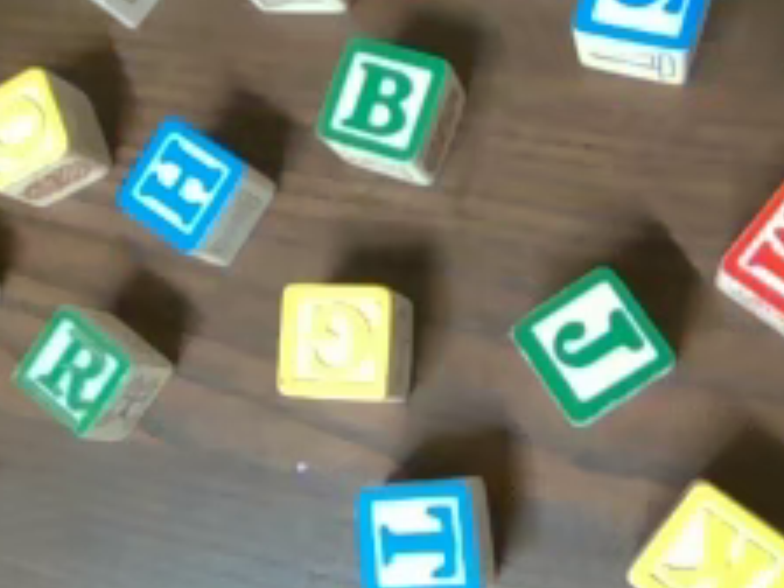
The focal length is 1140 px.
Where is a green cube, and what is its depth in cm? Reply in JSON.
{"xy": [390, 120], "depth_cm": 30.7}
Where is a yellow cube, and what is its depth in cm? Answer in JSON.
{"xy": [715, 572], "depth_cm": 26.7}
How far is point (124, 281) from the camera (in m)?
0.361
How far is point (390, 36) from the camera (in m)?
0.342
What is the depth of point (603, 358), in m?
0.281
